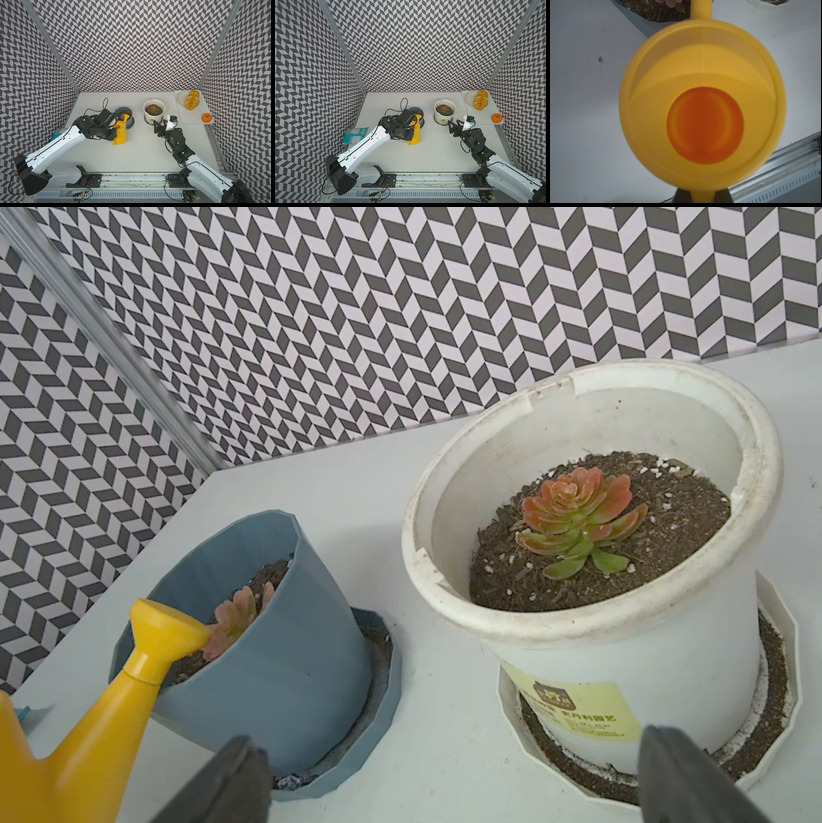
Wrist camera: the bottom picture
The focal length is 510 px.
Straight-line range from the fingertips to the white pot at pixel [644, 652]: 4.9 inches.
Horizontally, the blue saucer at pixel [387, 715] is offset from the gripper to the left.
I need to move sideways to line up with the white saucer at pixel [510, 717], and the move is 2.1 inches right.
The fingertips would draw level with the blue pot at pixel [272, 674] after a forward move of 5.7 inches.
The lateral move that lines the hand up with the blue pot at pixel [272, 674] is 3.3 inches left.
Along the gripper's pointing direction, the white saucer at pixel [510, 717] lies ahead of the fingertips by 5.5 inches.
